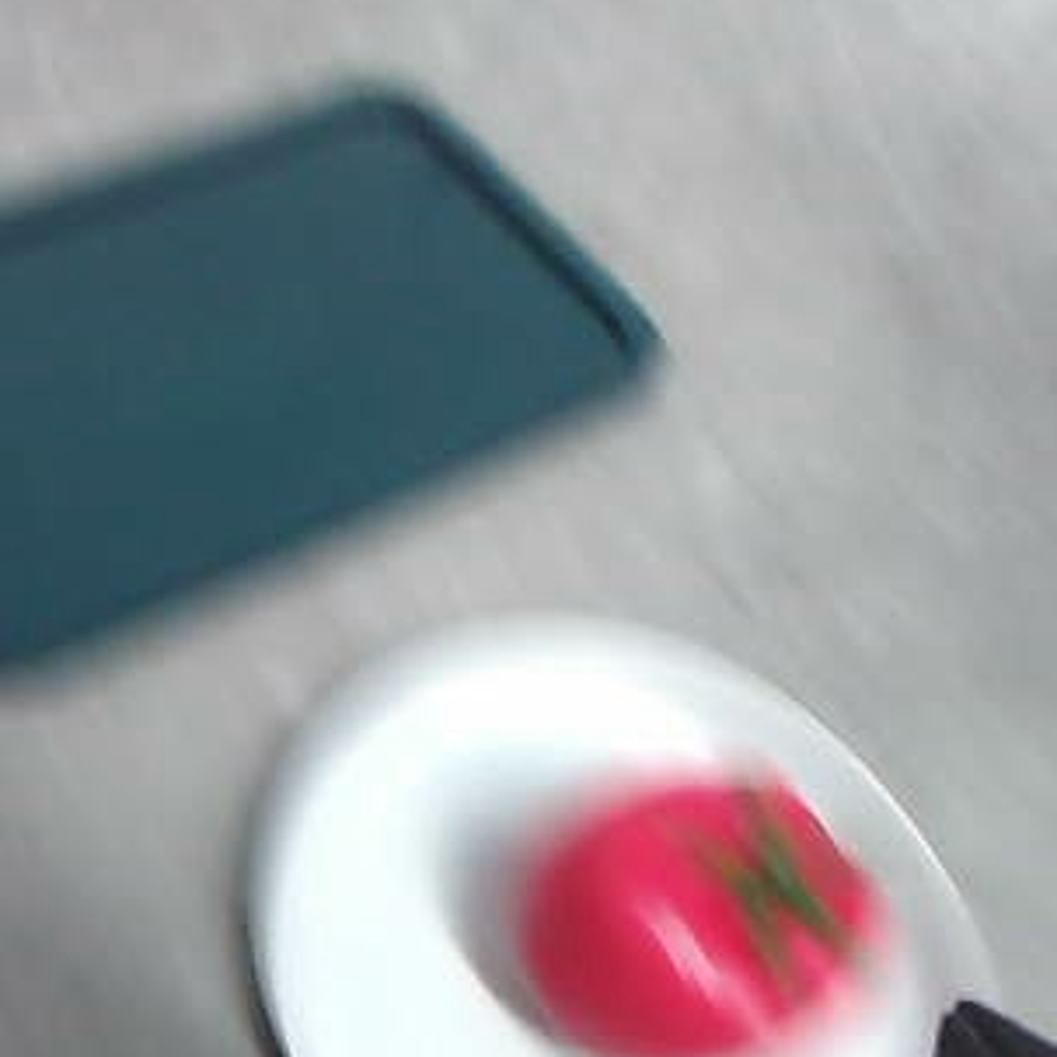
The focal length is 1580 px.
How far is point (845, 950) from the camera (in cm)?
36.4
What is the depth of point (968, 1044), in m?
0.117
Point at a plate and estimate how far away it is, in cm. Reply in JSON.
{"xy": [402, 985], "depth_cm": 39.1}
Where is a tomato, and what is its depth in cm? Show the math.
Position in the image: (695, 915)
Endpoints: (549, 1006), (832, 841)
Size in pixels = sqrt((832 - 549)**2 + (1006 - 841)**2) = 328 px
True size ~ 7.7 cm
Depth = focal length * true size / size in pixels = 1580 * 7.7 / 328 = 37.1 cm
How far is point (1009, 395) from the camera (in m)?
0.569
